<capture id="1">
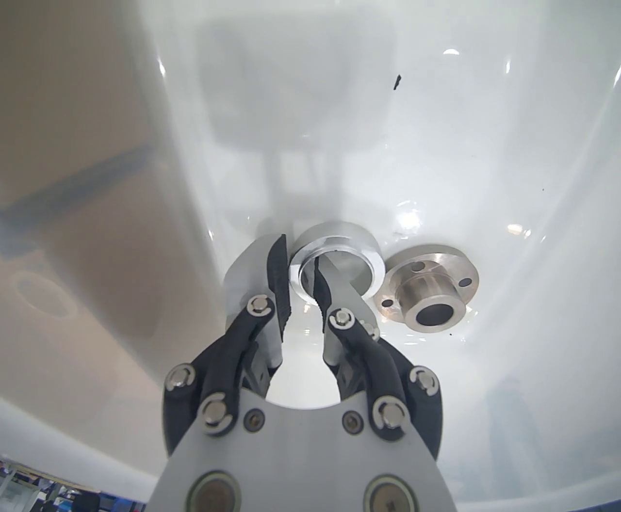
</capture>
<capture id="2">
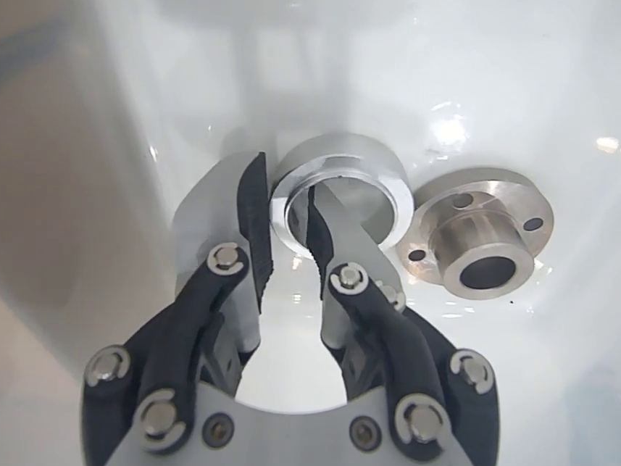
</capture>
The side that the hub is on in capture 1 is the right.
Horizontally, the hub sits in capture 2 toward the right.
